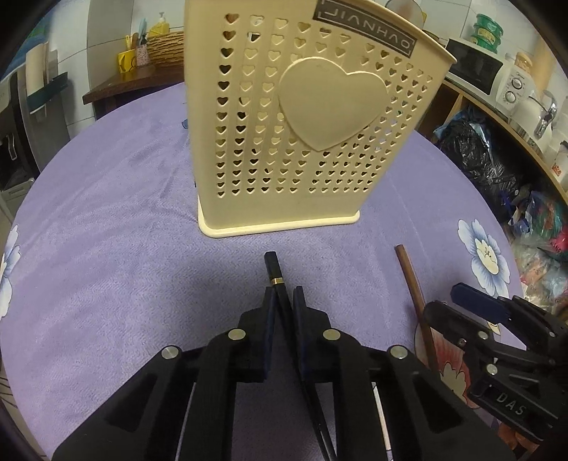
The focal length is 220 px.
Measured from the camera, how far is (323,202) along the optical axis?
150 mm

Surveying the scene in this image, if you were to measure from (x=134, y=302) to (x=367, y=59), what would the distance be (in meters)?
0.178

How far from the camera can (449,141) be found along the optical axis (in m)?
0.526

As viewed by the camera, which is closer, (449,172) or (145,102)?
(145,102)

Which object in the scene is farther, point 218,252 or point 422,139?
point 422,139

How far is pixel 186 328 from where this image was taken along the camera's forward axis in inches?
4.19

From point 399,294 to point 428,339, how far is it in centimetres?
4.5

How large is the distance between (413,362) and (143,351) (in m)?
0.130

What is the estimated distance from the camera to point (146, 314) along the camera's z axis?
0.342 feet

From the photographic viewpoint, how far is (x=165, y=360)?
59 millimetres

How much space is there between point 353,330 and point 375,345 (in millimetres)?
19

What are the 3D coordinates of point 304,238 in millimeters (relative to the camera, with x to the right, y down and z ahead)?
(14, 0, 160)

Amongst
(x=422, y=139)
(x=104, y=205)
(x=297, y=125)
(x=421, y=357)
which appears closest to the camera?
(x=297, y=125)

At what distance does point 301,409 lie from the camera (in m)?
0.091

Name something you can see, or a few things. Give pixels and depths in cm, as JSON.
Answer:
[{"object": "desk", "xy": [124, 231], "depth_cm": 13.1}, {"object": "black chopstick", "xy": [274, 268], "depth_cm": 13.7}]

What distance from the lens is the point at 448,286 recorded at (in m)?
0.160

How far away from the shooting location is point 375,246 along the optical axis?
16.9 centimetres

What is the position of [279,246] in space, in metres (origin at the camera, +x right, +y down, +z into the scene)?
(-0.003, 0.006, 0.152)
